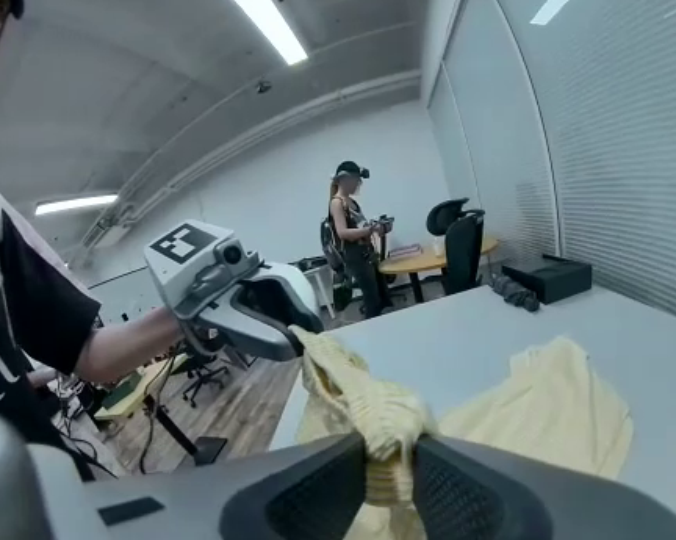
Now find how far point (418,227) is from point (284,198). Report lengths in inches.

78.7in

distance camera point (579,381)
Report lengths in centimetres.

22.9cm

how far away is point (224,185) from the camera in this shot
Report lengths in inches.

151.0in

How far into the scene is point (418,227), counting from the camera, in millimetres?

3148mm

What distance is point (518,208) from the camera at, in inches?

47.0in

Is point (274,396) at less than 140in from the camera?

yes

